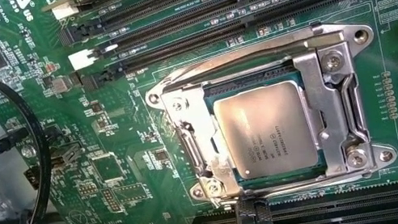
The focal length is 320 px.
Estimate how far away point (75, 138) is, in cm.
17.1
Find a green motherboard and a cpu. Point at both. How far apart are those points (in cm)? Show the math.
Green motherboard: pixel (131, 159), depth ≈ 17.0 cm
Cpu: pixel (267, 129), depth ≈ 13.8 cm
Difference across the image ≈ 7.1 cm
Depth difference = 17.0 - 13.8 = 3.2 cm
Total distance = √(difference across the image² + depth difference²) = √(7.1² + 3.2²) = 7.8 cm
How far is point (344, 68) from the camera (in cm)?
12.6
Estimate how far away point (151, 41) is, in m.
0.14
